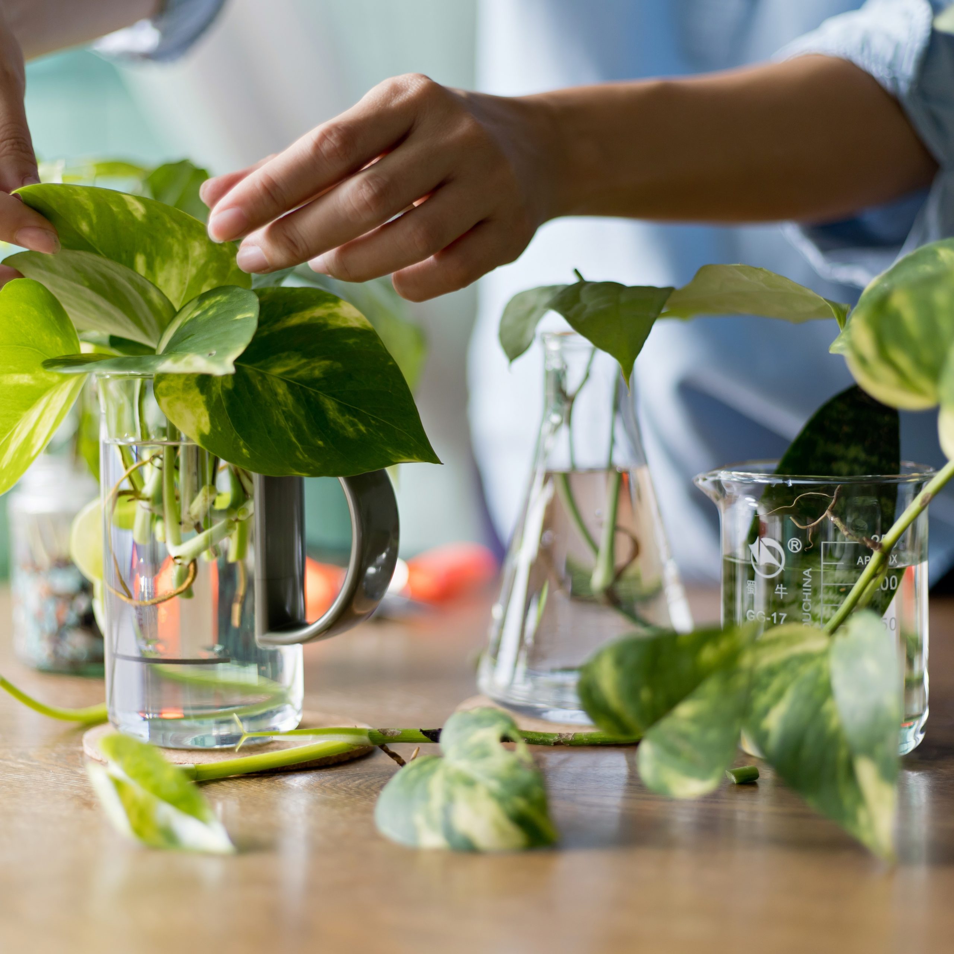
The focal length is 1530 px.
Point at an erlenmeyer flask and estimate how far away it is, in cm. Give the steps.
Pixel: (579, 542)
Edge pixels: (553, 719), (605, 353)
Size in pixels = sqrt((605 - 553)^2 + (719 - 353)^2) = 370 px
Actual size: about 13.7 cm
Distance = focal length * actual size / size in pixels = 1530 * 13.7 / 370 = 56.7 cm
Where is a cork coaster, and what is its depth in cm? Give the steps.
Pixel: (246, 749)
Edge pixels: (83, 749), (372, 746)
Size in pixels = sqrt((372 - 83)^2 + (749 - 746)^2) = 289 px
Actual size: about 9.6 cm
Distance = focal length * actual size / size in pixels = 1530 * 9.6 / 289 = 50.8 cm
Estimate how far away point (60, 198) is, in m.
0.458
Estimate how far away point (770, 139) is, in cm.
67.9
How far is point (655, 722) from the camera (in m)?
0.409
